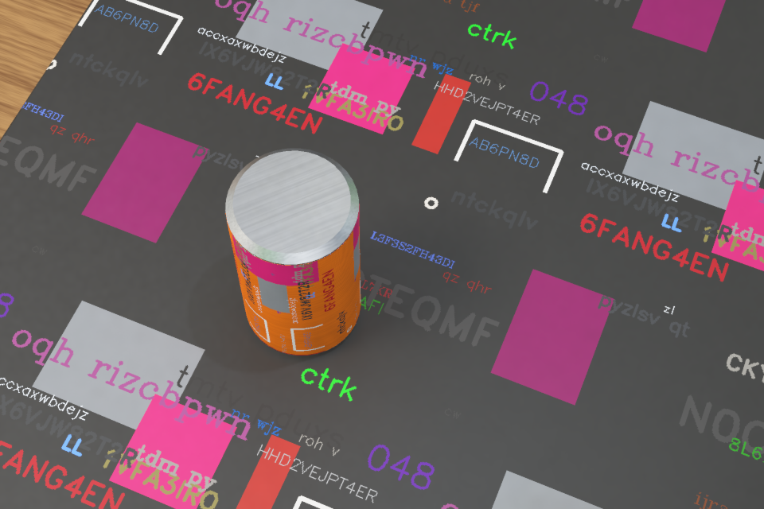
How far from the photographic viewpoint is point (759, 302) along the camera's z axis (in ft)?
2.443

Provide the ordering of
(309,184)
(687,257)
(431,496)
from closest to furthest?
(309,184) → (431,496) → (687,257)

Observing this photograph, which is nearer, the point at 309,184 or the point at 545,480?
the point at 309,184

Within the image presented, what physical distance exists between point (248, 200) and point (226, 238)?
13.2cm

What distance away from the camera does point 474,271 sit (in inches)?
29.62

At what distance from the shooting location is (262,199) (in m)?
0.633

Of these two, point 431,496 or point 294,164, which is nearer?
point 294,164

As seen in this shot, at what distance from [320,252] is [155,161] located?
20.3 centimetres

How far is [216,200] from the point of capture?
77.3cm

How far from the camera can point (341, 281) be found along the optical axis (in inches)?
26.02

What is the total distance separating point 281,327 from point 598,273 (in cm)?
19.2

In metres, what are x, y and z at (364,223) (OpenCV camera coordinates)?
(-0.011, -0.018, 0.766)

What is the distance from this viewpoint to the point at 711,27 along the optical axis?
0.835 metres

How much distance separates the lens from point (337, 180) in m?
0.639

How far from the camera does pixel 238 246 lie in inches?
24.92

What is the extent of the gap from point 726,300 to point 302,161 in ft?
0.884

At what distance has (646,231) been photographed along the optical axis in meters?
0.766

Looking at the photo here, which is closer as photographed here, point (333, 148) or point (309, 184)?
point (309, 184)

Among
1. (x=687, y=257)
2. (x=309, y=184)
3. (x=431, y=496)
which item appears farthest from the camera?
(x=687, y=257)

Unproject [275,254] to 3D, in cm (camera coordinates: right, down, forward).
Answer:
(-5.1, 0.0, 62.1)

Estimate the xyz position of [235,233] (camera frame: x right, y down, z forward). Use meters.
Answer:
(-0.071, -0.010, 0.628)

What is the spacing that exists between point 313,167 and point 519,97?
21.3 centimetres

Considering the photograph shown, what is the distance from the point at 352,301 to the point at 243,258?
0.082 metres
